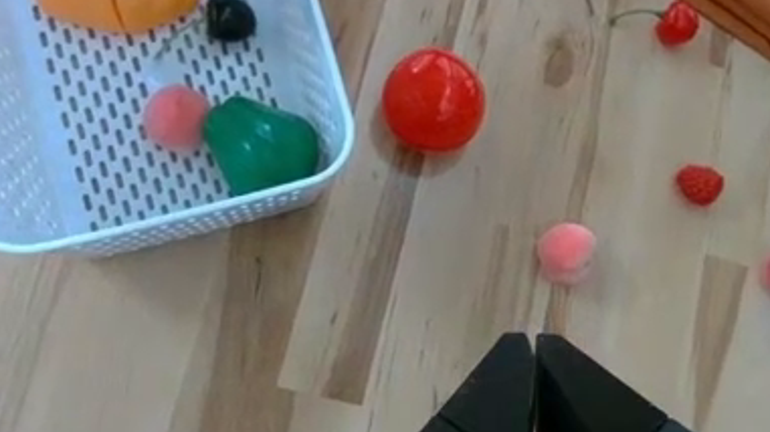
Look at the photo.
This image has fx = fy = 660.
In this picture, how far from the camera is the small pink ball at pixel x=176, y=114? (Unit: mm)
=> 314mm
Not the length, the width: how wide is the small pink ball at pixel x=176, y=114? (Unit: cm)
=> 2.8cm
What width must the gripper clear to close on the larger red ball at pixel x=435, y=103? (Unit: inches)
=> 2.1in
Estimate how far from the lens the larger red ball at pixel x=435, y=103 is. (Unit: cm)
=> 33.7cm
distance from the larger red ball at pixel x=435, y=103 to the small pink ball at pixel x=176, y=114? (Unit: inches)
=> 4.9in
